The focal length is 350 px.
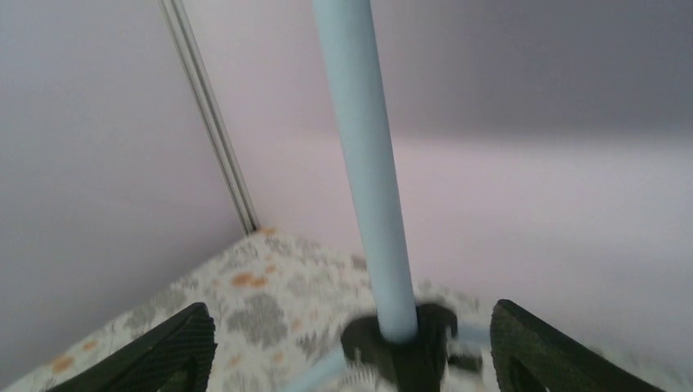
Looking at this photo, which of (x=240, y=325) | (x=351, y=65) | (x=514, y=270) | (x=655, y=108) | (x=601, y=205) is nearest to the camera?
(x=351, y=65)

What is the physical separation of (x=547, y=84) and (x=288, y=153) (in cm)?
42.8

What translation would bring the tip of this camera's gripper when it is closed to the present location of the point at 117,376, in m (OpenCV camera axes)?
(-0.041, -0.004, -0.036)

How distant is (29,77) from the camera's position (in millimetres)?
519

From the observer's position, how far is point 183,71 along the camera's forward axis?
680mm

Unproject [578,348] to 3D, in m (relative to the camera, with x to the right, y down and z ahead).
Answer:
(0.044, 0.028, 0.066)

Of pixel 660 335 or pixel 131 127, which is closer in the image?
pixel 660 335

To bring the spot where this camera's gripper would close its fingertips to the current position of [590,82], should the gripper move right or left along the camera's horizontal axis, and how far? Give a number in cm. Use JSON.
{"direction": "right", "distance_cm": 20.5}

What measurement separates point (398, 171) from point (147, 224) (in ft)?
1.657

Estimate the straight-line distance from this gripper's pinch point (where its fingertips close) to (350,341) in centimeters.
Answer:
9.9

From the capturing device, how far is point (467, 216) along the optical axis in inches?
17.36

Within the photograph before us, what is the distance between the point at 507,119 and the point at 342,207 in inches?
12.41

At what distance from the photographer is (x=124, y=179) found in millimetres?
635

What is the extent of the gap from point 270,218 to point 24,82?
467 millimetres

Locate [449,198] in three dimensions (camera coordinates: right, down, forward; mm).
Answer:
(129, 0, 447)

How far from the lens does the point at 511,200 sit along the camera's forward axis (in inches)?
15.45

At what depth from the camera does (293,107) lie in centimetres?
56.6

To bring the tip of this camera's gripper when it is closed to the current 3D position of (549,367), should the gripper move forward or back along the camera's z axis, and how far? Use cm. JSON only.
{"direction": "back", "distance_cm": 2.8}

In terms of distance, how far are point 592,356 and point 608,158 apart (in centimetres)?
31.9

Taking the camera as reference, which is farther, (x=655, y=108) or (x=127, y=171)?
(x=127, y=171)

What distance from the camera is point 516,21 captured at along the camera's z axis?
0.312 metres

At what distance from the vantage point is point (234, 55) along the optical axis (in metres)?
0.608

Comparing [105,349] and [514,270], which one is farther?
[105,349]

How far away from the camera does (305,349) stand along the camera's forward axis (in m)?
0.475

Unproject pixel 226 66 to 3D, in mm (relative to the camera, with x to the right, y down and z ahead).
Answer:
(-221, -242, 636)

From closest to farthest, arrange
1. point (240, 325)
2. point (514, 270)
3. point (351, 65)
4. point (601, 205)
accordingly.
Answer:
1. point (351, 65)
2. point (601, 205)
3. point (514, 270)
4. point (240, 325)

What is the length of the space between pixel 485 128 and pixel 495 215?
0.346 ft
